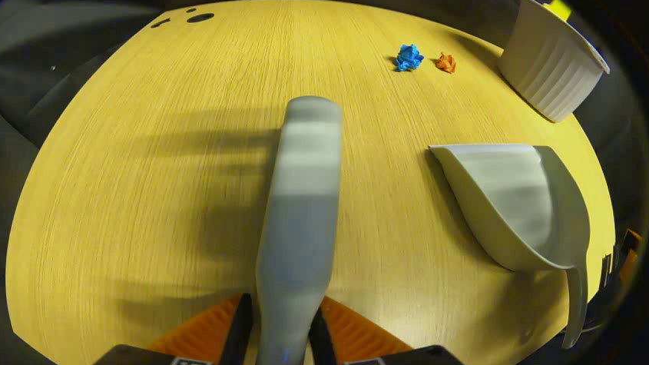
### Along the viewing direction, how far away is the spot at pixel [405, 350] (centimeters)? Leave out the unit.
7.4

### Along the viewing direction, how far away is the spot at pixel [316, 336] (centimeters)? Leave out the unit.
9.0

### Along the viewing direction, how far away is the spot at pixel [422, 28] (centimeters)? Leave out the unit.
41.6

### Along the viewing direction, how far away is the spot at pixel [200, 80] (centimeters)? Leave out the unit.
23.2

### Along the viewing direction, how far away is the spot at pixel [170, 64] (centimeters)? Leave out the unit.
24.5

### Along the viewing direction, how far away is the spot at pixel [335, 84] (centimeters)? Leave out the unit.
25.3

